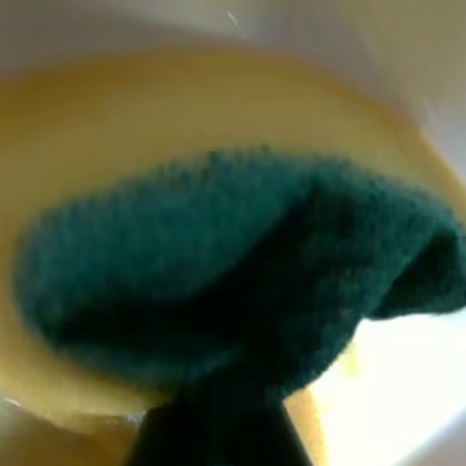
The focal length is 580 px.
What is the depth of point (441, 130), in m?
0.10
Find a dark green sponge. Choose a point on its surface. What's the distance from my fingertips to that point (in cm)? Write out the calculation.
Where the fingertips would meet: at (216, 392), depth ~ 9.5 cm
Dark green sponge: at (203, 276), depth ~ 8.9 cm
Ahead = object depth - fingertip depth = 8.9 - 9.5 = -0.6 cm
Right of the fingertips ~ -0.2 cm
Down from the fingertips ~ -2.0 cm
Straight-line distance = sqrt(ahead**2 + right**2 + down**2) = sqrt((-0.6)**2 + (-0.2)**2 + (-2.0)**2) = 2.1 cm
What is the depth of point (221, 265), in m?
0.09
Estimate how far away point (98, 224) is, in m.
0.08
